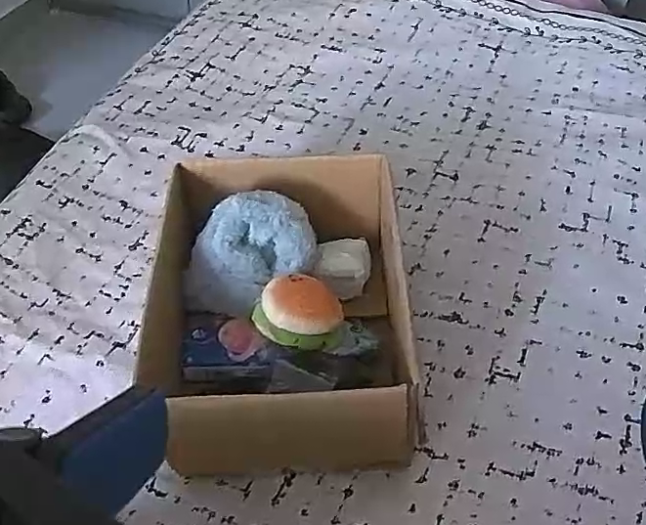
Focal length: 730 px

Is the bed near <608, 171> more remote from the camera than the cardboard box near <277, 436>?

Yes

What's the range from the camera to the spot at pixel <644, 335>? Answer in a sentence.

The distance between the lens and the spot at pixel <644, 335> is 0.49 meters.

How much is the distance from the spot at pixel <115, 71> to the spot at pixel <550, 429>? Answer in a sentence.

The Euclidean distance from the spot at pixel <115, 71> to the spot at pixel <550, 429> measures 1.40 meters.

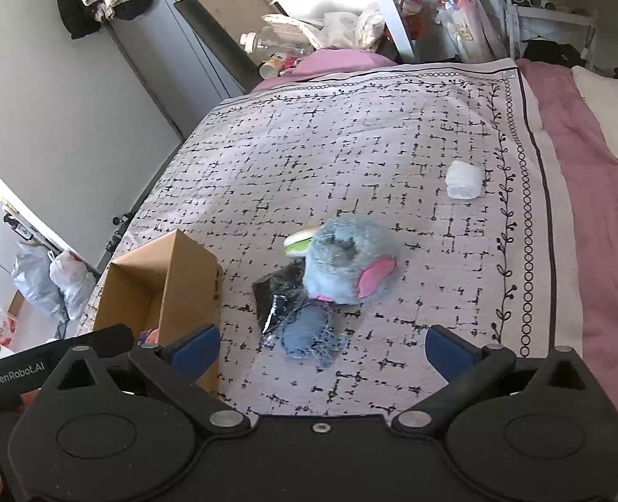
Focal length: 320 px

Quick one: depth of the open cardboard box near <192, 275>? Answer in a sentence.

The distance from the camera to the open cardboard box near <192, 275> is 0.36 meters.

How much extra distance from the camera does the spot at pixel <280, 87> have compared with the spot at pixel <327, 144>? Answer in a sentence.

The spot at pixel <280, 87> is more remote from the camera than the spot at pixel <327, 144> by 0.18 meters.

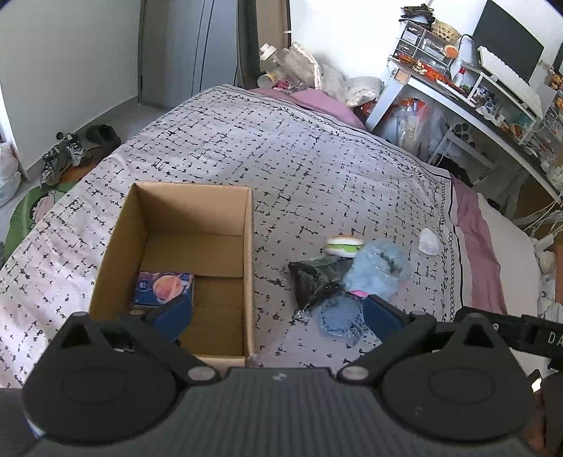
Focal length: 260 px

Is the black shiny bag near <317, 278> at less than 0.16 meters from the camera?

No

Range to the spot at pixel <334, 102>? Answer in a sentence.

The spot at pixel <334, 102> appears at a camera distance of 0.77 meters.

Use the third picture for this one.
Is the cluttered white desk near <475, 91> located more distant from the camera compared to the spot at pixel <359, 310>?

Yes

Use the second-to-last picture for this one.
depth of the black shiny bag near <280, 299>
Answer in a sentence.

In camera coordinates, the black shiny bag near <280, 299> has a depth of 0.33 meters.

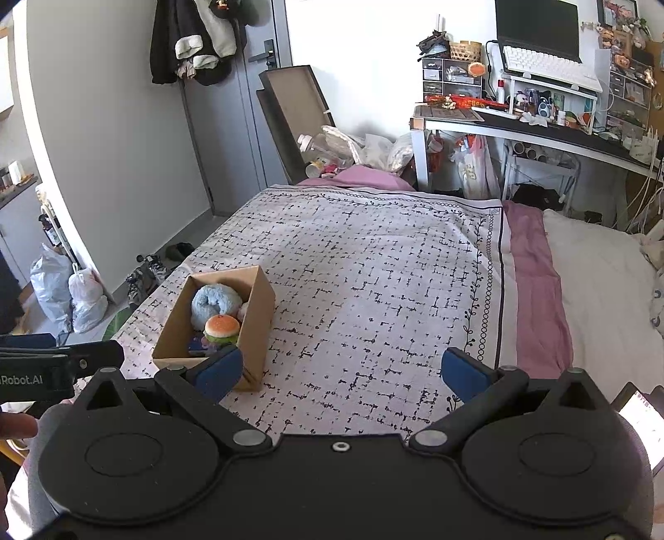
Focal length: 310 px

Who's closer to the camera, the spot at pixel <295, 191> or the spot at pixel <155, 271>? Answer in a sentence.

Depth-wise, of the spot at pixel <295, 191> and the spot at pixel <155, 271>, the nearer is the spot at pixel <295, 191>.

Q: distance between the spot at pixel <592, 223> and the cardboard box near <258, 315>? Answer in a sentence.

The 3D distance between the spot at pixel <592, 223> and the cardboard box near <258, 315> comes to 1.18 meters.

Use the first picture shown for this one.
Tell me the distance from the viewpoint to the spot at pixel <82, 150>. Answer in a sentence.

The range from the camera to the spot at pixel <82, 150> is 0.64 meters.

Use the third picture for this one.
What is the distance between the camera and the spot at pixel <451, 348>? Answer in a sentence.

Judging by eye, the spot at pixel <451, 348> is 0.06 meters from the camera.

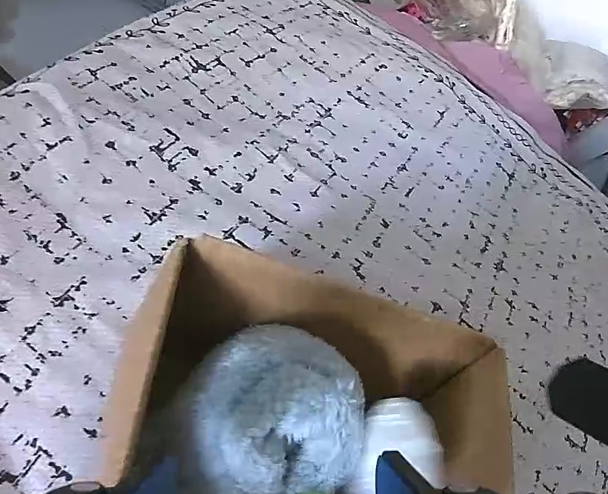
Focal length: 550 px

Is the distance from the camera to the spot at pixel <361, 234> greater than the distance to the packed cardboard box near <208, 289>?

Yes

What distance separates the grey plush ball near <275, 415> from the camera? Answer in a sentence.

The distance from the camera to the grey plush ball near <275, 415> is 0.19 meters.

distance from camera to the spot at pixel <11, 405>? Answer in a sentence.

From the lens, the spot at pixel <11, 405> is about 0.22 meters away.

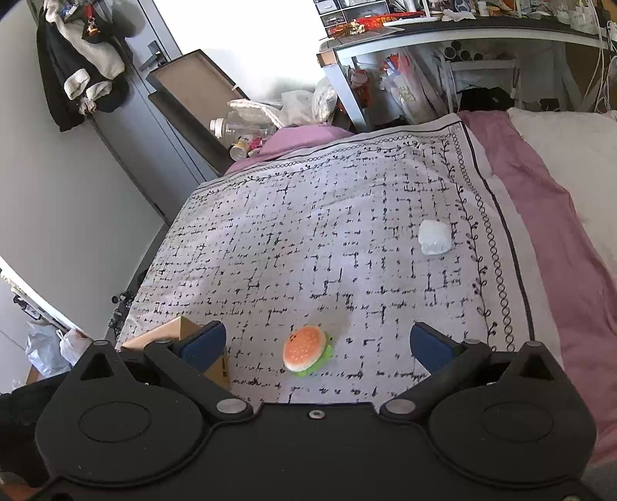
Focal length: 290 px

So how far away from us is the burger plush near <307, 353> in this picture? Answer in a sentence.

The burger plush near <307, 353> lies at roughly 0.30 meters from the camera.

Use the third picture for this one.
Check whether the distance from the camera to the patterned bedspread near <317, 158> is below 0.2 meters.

No

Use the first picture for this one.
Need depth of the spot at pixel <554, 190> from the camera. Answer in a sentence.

The spot at pixel <554, 190> is at a depth of 0.60 meters.

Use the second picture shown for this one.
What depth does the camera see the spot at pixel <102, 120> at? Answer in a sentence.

The spot at pixel <102, 120> sits 1.27 meters from the camera.

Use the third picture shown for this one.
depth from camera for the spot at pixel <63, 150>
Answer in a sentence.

The distance from the camera to the spot at pixel <63, 150> is 0.91 meters.

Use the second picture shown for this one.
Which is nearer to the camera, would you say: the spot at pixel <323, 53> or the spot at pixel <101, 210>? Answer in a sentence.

Of the two, the spot at pixel <323, 53> and the spot at pixel <101, 210>, the one nearest the camera is the spot at pixel <323, 53>.

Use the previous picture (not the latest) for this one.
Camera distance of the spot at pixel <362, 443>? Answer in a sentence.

The spot at pixel <362, 443> sits 0.21 meters from the camera.

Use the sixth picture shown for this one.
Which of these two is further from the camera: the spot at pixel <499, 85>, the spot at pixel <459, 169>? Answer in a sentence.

Of the spot at pixel <499, 85> and the spot at pixel <459, 169>, the more distant from the viewpoint is the spot at pixel <499, 85>.

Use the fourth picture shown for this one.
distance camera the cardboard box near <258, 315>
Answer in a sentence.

Along the camera's viewing axis, the cardboard box near <258, 315> is 0.47 meters out.

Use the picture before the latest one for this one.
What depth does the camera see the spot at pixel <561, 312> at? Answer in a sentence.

The distance from the camera to the spot at pixel <561, 312> is 0.44 meters.

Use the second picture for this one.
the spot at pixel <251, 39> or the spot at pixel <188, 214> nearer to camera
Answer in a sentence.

Of the spot at pixel <251, 39> and the spot at pixel <188, 214>, nearest the camera position is the spot at pixel <188, 214>.

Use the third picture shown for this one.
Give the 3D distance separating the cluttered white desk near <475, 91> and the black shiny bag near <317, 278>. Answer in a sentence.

In the real scene, the cluttered white desk near <475, 91> and the black shiny bag near <317, 278> are separated by 0.93 meters, point to point.

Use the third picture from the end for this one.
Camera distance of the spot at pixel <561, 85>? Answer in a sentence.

The range from the camera to the spot at pixel <561, 85> is 0.67 meters.

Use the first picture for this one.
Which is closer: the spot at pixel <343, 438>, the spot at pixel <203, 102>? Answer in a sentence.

Of the spot at pixel <203, 102> and the spot at pixel <343, 438>, the one nearer the lens is the spot at pixel <343, 438>.

